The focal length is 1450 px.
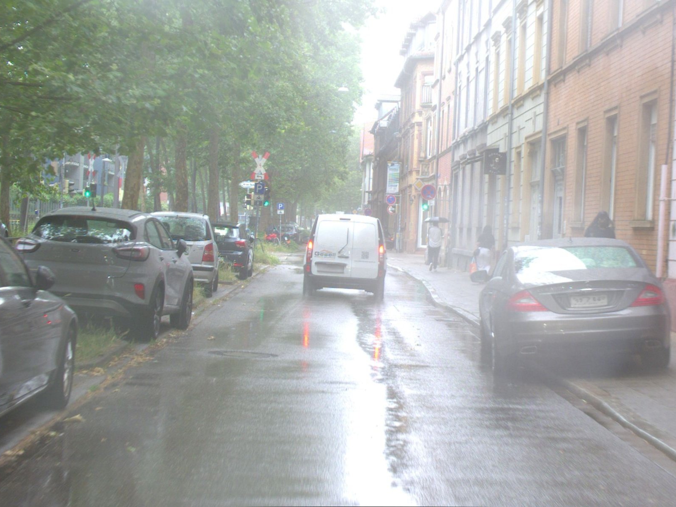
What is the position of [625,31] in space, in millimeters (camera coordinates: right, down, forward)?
(5082, -3898, 25468)

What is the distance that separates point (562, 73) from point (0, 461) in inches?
970

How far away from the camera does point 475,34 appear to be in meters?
55.6

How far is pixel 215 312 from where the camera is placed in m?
23.0

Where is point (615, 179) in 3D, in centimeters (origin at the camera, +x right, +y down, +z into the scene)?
(491, -131, 2557)

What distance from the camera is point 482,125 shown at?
50.2 metres

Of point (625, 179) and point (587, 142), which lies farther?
point (587, 142)

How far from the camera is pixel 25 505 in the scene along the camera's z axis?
7348 millimetres

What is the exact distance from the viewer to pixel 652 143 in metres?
22.7

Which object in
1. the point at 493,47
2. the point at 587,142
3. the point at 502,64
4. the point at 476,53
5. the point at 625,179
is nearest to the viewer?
the point at 625,179

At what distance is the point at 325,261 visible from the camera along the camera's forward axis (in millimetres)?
30184

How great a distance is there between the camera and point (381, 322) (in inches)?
1188

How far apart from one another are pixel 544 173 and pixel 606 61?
29.5 feet

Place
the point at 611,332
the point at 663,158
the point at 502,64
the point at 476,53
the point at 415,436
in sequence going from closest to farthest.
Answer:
the point at 415,436 → the point at 611,332 → the point at 663,158 → the point at 502,64 → the point at 476,53

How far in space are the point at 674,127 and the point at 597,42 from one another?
750 centimetres

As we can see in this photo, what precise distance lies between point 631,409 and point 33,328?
688 centimetres

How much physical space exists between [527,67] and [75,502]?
105ft

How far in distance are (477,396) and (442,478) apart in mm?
4349

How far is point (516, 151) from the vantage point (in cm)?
3962

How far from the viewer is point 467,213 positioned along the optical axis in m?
56.1

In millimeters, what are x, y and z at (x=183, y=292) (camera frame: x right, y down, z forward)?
(-1953, 492, 18313)

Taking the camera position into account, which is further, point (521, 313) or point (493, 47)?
point (493, 47)

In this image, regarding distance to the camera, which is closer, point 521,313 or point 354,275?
point 521,313
